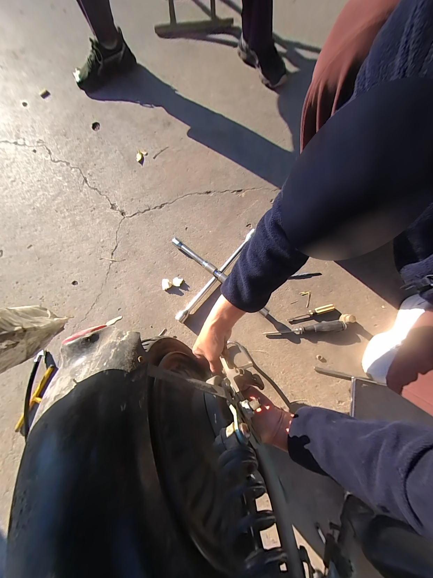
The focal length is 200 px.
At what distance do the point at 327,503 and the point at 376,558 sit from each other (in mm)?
94

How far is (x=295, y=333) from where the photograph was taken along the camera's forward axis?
50.4 centimetres

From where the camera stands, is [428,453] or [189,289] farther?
[189,289]

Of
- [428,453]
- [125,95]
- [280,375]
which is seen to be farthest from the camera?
[125,95]

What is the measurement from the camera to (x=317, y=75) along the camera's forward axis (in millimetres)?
222

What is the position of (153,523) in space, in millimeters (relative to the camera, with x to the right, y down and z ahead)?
(-43, 161, 136)

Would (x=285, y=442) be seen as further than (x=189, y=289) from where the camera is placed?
No

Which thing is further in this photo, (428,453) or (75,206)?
(75,206)

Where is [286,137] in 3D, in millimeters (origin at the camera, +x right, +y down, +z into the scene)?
(214, -461, 601)

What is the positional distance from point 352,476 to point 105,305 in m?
0.604

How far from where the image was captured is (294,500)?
42.5 cm

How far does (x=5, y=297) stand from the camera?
55.7 cm

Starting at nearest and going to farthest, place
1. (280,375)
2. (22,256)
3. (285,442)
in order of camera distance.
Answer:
(285,442) < (280,375) < (22,256)

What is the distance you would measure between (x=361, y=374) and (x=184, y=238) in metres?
0.565

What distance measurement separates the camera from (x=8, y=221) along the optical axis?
58.9 centimetres

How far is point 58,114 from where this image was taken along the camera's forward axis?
2.063ft

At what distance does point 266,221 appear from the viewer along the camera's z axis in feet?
0.985

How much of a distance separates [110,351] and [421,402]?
1.624 feet

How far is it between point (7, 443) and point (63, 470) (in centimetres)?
57.9

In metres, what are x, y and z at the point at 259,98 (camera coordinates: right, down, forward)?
(0.139, -0.609, 0.631)

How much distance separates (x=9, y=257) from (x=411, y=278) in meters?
0.890

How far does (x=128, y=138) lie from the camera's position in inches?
24.22

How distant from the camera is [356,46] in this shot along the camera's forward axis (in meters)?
0.185
